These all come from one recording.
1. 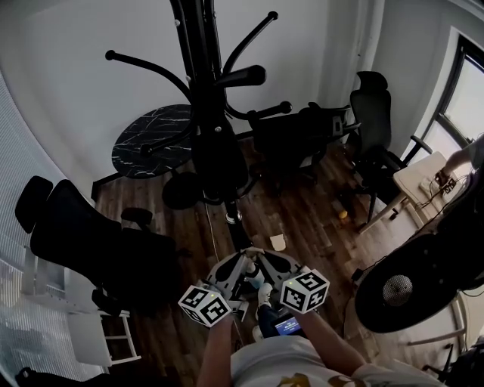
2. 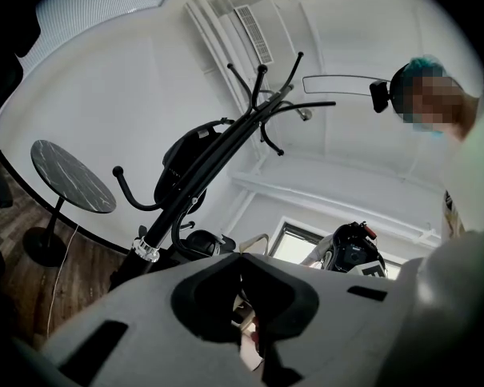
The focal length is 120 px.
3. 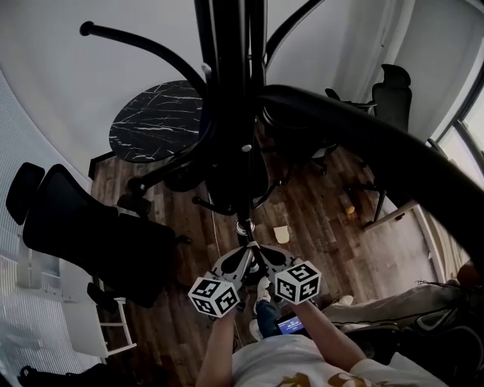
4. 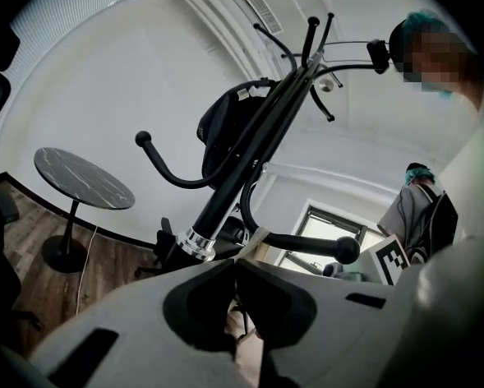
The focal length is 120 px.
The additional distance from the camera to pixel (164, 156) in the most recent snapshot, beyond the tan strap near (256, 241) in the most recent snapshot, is 111 cm.
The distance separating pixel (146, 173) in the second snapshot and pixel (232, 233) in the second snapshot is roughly 156 cm.
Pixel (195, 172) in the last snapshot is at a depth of 156 cm.
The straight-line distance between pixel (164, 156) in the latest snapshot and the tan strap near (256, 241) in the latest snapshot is 150 cm.
